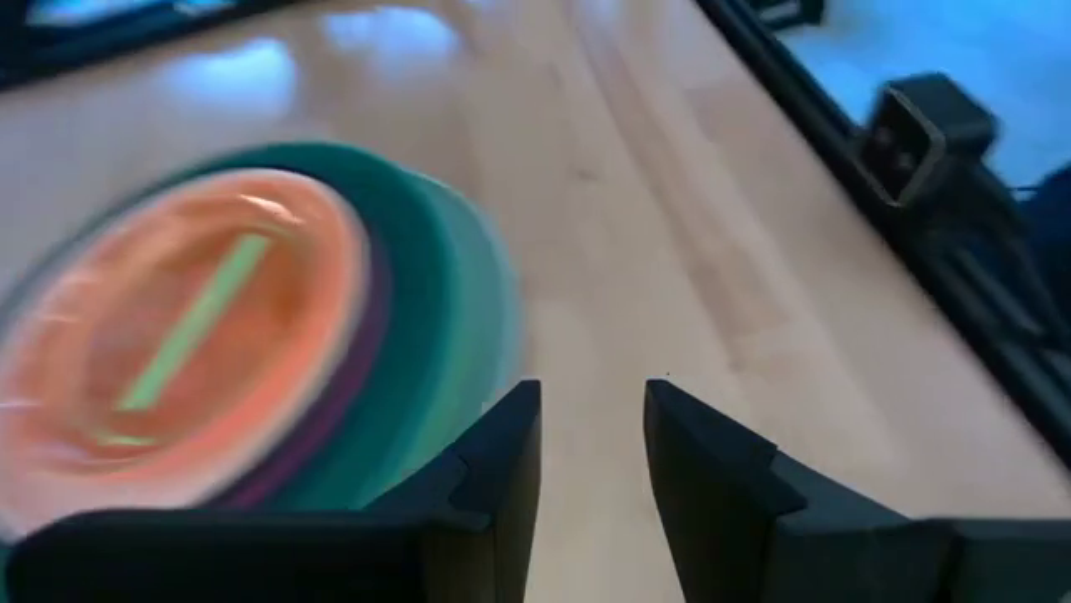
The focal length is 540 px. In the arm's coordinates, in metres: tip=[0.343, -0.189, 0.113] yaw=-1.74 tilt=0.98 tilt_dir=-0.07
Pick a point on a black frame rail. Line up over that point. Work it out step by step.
Black frame rail: pixel (988, 312)
Where the gripper would land: (615, 541)
Error right in the image ≈ 0.167 m
Error up in the image ≈ 0.084 m
Image right, in the arm's axes = (cos(yaw), sin(yaw)) = (cos(-1.74), sin(-1.74)) = (-0.168, -0.986)
Image up, in the arm's axes = (-sin(yaw), cos(yaw)) = (0.986, -0.168)
Move = error right · image right + error up · image up = 0.167 · (-0.168, -0.986) + 0.084 · (0.986, -0.168) = (0.055, -0.179) m
Target = tip + move = (0.343, -0.189) + (0.055, -0.179) = (0.398, -0.368) m
Distance to move = √(0.055² + (-0.179)²) = 0.187 m
Lined up to begin with (within 0.02 m)? 0.187 ≥ 0.02, so no
